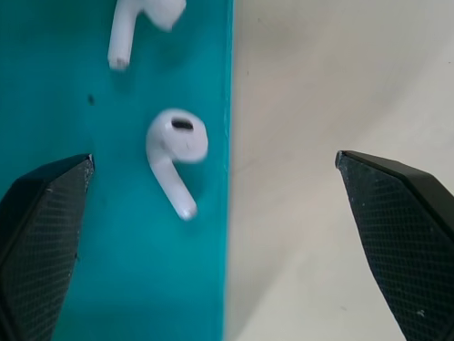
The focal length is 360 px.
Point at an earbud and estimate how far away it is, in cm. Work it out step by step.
Pixel: (177, 134)
Endpoints: (177, 109), (177, 214)
Size in the image = 214 − 109 = 105 px
Physical size ≈ 3.6 cm
Distance from the camera = focal length × physical size ÷ size in the image = 360 × 3.6 ÷ 105 = 12.3 cm
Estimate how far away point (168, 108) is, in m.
0.127
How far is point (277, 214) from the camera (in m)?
0.141
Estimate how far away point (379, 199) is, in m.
0.081
